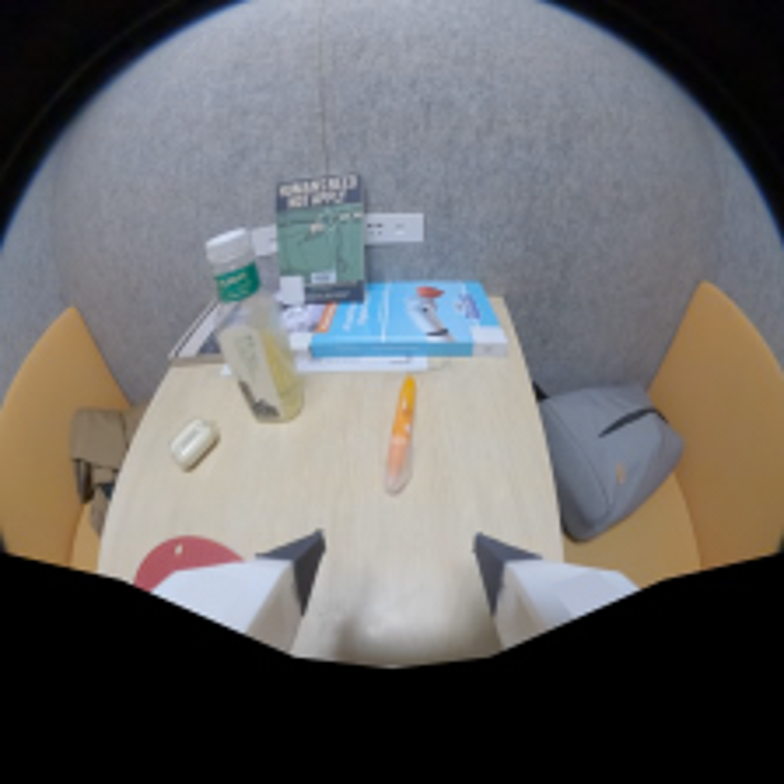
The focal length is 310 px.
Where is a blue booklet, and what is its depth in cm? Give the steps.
Location: (407, 316)
Endpoints: (313, 318), (495, 318)
Apparent span = 495 - 313 = 182 px
Physical span: about 26.6 cm
Depth = focal length * physical span / apparent span = 310 * 26.6 / 182 = 45.3 cm
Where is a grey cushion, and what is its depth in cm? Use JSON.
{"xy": [610, 446], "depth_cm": 41.0}
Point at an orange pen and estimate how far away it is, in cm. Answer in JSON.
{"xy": [397, 463], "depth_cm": 26.1}
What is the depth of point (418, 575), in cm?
20.5
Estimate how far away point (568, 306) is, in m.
0.522
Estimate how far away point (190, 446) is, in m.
0.272
